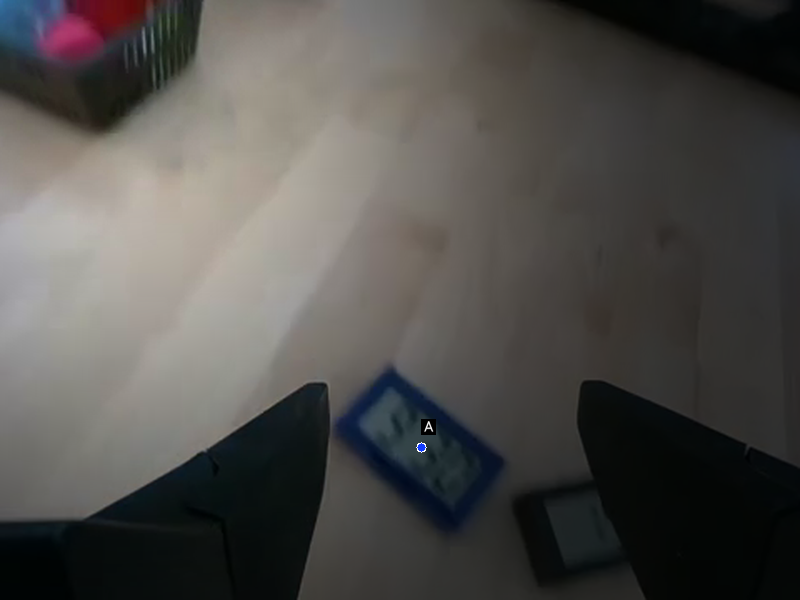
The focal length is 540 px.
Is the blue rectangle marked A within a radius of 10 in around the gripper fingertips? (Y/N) Y.
